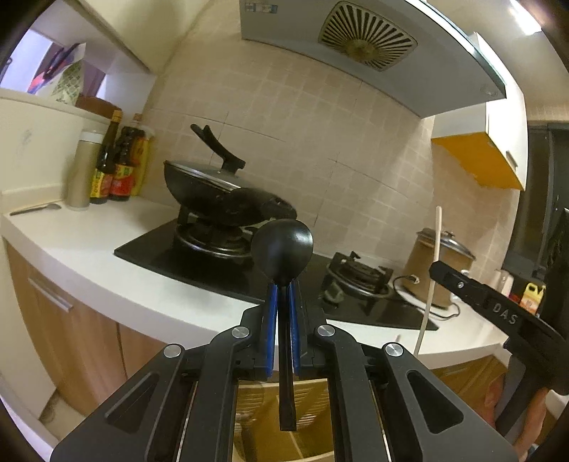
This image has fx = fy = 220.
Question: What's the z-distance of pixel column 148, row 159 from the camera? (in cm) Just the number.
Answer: 70

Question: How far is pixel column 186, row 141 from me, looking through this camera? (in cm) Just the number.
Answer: 71

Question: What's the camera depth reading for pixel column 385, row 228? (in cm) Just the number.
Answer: 90

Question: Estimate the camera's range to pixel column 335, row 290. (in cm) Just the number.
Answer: 41

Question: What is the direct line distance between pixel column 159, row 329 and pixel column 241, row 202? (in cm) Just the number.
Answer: 25

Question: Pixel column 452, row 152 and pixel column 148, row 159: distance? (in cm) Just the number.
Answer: 141

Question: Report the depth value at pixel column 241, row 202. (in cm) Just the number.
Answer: 38

